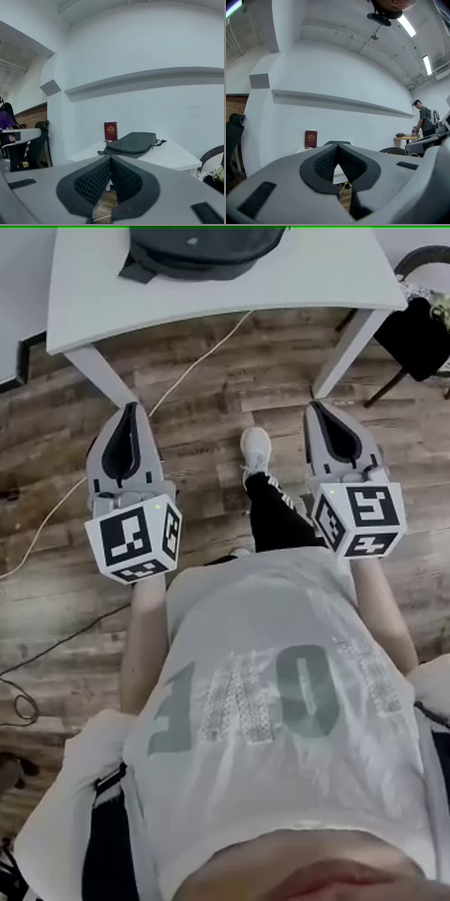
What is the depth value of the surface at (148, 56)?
Maybe 82.4 cm.

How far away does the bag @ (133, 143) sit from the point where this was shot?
About 63.4 cm.

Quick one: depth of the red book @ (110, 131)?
It's roughly 103.0 cm from the lens.

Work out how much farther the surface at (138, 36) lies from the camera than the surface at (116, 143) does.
Roughly 14.9 cm farther from the camera.

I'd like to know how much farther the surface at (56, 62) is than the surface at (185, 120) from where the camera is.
The gap is 26.5 cm.

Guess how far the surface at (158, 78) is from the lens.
The camera is 92.5 cm from the surface at (158, 78).

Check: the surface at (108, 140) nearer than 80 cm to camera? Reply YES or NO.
NO

